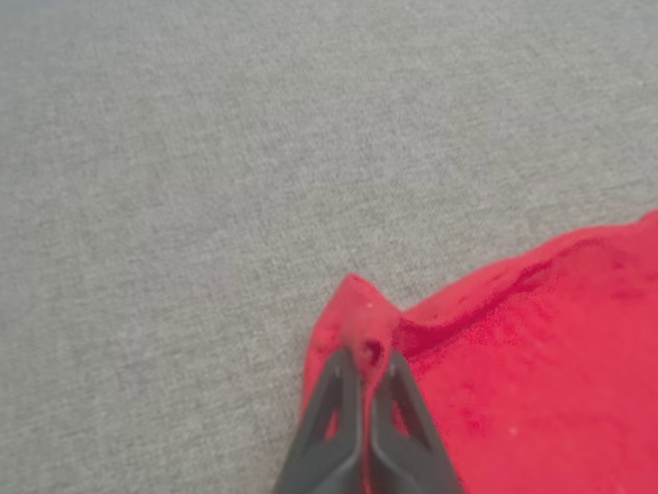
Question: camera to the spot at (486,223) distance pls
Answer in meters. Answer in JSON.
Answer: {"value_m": 0.145}

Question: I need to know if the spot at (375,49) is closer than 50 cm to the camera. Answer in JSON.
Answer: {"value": true}

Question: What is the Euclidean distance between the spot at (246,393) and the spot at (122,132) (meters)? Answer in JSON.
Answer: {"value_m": 0.091}

